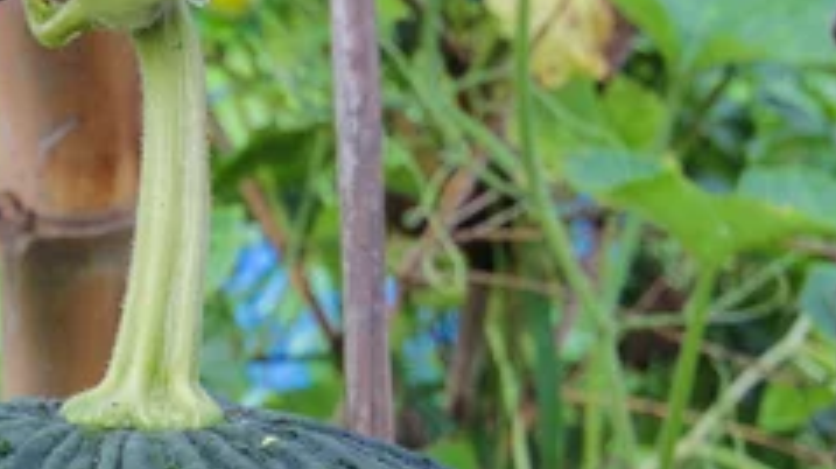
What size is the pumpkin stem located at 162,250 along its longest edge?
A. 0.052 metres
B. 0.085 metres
B.
